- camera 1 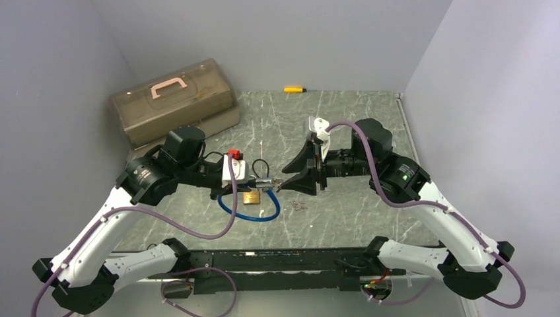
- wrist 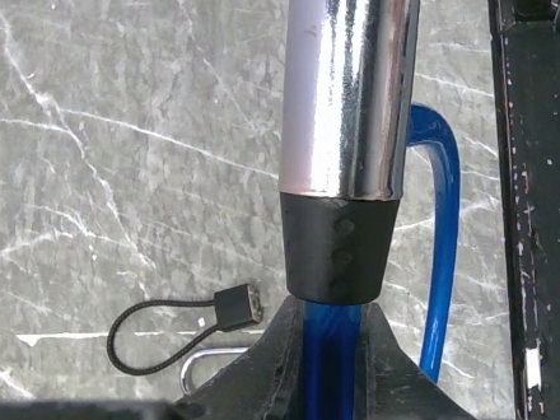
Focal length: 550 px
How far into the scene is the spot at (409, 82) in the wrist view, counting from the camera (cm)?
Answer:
10.2 cm
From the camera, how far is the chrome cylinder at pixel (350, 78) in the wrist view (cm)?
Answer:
9.7 cm
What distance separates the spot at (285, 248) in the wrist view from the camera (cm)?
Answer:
11.1 cm
